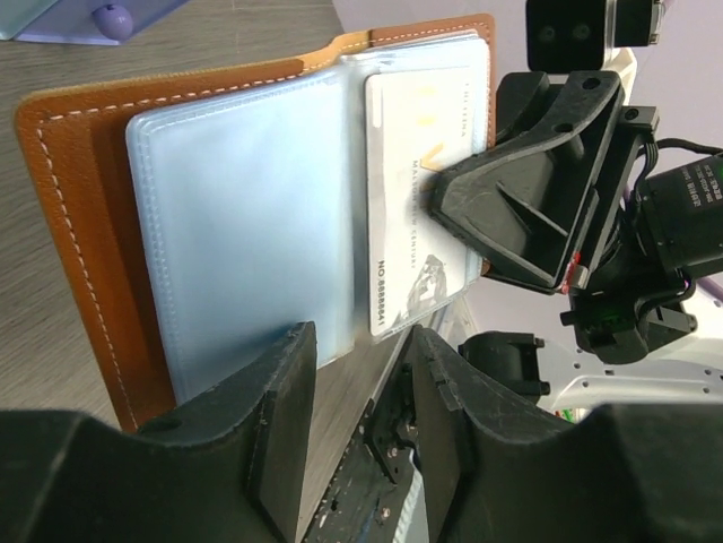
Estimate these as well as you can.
**How much approach distance remains between the fingertips and the pale credit card at (x=418, y=101) (metres)?**
around 0.053 m

**left shift needed to align gripper with the pale credit card at (x=418, y=101)? Write 1 for yes and 0 for no.**
0

**Is the gripper going to be short of the card holder at (x=249, y=158) even after moving 0.03 m in the direction it points? Write 1 for yes and 0 for no.**
0

**How far must I translate sideways so my jaws align with the card holder at (x=249, y=158) (metres)?**
0.025 m to the left

